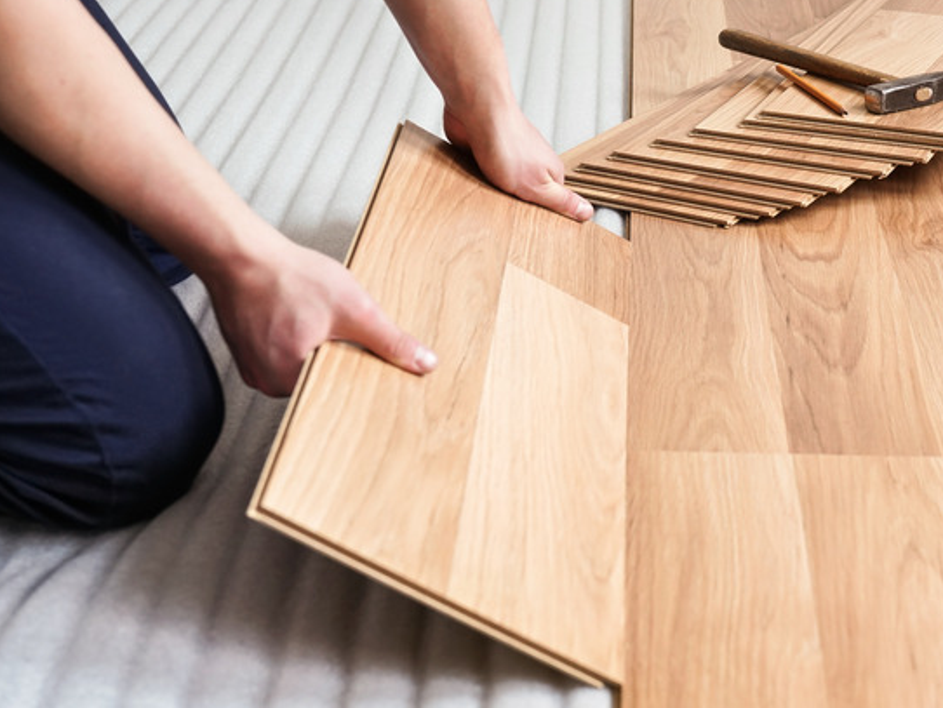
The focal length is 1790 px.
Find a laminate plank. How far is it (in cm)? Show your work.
Pixel: (474, 418)
Edges: (432, 136), (500, 637)
Apparent span = √((500 − 432)² + (637 − 136)²) = 506 px
Real span ≈ 40.0 cm
Depth = focal length × real span / apparent span = 1790 × 40.0 / 506 = 141.5 cm
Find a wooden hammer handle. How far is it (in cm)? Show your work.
Pixel: (801, 58)
Edges: (721, 35), (893, 79)
Apparent span = √((893 − 721)² + (79 − 35)²) = 178 px
Real span ≈ 20.5 cm
Depth = focal length × real span / apparent span = 1790 × 20.5 / 178 = 206.2 cm
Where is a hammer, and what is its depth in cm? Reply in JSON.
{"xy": [851, 73], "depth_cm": 202.4}
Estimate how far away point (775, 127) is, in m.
1.985
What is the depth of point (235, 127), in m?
2.104
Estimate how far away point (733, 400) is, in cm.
162.6
